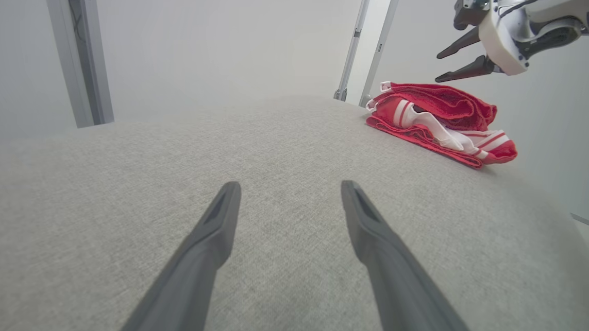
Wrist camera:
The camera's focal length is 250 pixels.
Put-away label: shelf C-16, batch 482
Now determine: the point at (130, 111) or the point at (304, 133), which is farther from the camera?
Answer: The point at (130, 111)
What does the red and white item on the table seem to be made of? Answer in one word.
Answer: Fabric
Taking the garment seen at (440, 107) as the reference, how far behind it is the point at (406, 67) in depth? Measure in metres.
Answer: 0.689 m
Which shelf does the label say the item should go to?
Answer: The label says it should go to shelf C-16.
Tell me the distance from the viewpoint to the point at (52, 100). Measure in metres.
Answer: 0.418 m
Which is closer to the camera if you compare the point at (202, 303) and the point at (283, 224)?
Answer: The point at (202, 303)
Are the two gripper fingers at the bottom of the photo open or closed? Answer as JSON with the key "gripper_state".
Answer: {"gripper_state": "open"}
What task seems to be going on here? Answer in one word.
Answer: Folding
